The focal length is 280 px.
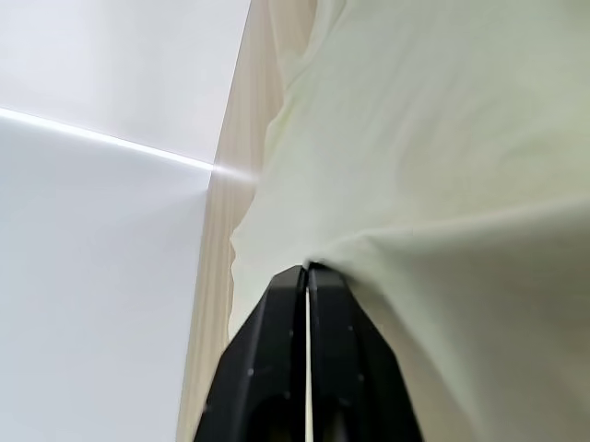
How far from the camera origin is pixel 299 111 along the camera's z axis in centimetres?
22.4

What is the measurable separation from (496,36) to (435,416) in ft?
0.43

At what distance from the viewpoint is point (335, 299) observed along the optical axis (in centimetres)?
7.3

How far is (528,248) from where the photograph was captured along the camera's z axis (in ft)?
0.23

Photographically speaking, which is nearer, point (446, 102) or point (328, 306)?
point (328, 306)

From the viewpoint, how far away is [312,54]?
9.24 inches

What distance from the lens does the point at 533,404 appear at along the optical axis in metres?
0.07

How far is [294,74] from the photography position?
0.24 metres

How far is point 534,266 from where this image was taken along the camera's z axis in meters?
0.07

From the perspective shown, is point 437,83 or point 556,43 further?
point 437,83

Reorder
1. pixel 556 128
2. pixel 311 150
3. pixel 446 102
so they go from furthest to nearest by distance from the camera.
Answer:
1. pixel 311 150
2. pixel 446 102
3. pixel 556 128

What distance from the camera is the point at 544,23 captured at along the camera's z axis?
8.4cm

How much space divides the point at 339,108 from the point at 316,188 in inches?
1.99

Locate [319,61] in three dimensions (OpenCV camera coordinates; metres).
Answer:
(0.016, -0.140, 0.220)

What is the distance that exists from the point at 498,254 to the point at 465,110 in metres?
0.06

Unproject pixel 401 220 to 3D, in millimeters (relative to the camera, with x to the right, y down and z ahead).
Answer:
(40, -7, 109)

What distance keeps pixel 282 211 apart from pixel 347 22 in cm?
14.0

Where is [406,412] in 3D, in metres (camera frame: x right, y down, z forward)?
(0.019, 0.031, 0.050)

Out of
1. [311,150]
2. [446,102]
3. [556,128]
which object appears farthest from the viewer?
[311,150]

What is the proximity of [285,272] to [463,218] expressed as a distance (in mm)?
58

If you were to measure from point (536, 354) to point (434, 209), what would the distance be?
0.165 feet

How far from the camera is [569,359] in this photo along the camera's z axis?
0.07 metres
